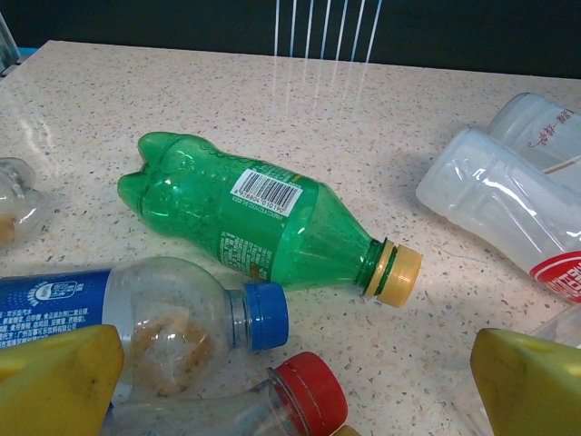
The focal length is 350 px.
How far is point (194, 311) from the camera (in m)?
0.139
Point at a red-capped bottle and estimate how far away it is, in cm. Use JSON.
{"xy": [307, 389], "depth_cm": 12.7}
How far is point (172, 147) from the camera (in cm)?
18.2
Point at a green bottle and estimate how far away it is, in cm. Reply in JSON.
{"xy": [245, 218], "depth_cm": 16.7}
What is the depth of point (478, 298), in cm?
20.7
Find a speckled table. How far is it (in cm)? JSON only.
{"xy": [182, 100], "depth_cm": 33.1}
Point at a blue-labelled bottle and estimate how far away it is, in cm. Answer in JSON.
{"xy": [163, 320], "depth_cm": 13.1}
